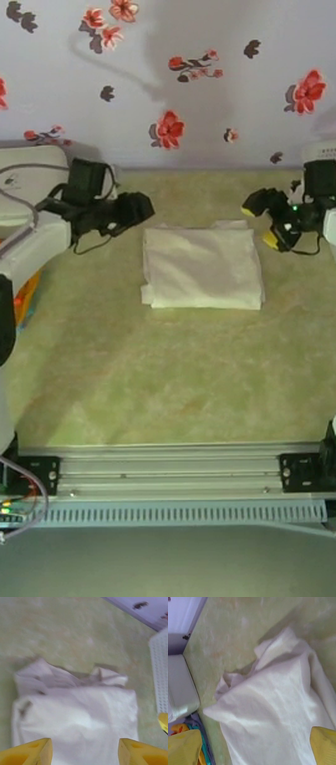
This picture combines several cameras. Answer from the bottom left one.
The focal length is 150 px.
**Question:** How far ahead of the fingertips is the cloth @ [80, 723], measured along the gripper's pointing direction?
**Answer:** ~10.8 centimetres

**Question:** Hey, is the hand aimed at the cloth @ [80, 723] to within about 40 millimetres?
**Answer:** nope

